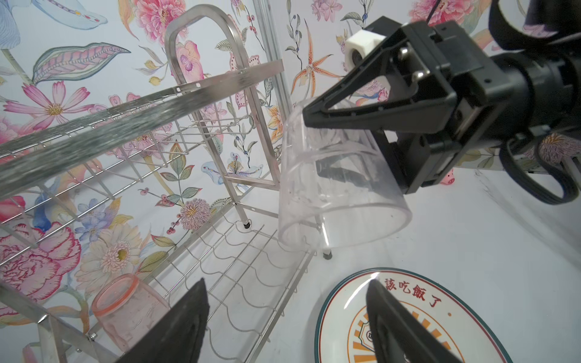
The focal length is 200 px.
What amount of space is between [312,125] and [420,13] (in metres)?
0.546

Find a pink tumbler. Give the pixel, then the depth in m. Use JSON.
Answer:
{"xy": [126, 311], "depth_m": 0.279}

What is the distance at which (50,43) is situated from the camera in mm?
355

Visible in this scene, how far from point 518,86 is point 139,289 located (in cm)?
44.4

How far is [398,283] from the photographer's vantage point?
0.302 meters

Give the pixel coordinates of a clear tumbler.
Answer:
[339,195]

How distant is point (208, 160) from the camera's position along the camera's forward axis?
0.622m

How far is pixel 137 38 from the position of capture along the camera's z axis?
44.8 cm

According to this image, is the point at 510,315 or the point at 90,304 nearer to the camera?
the point at 510,315

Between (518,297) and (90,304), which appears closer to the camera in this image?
(518,297)

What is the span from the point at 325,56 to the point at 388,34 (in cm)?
51.5

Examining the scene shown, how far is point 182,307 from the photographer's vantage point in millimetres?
76

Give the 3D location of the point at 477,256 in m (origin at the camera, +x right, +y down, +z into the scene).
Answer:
(0.307, 0.122, 0.328)

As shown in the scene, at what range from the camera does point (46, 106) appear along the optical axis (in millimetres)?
359

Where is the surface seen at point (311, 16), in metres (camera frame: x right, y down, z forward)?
(0.071, -0.444, 0.608)

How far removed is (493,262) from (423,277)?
0.128 metres

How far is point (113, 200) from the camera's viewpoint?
0.448 meters

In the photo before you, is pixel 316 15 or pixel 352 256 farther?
pixel 316 15

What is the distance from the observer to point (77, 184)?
1.312 ft
